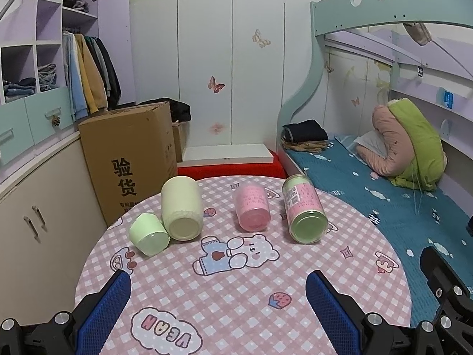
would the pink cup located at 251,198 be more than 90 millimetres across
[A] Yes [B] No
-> B
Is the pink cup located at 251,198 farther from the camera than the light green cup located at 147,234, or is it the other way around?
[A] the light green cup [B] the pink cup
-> B
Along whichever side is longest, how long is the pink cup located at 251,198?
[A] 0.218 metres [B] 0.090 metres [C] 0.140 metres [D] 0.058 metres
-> B
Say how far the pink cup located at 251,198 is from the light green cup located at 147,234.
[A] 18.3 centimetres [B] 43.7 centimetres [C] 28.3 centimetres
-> A
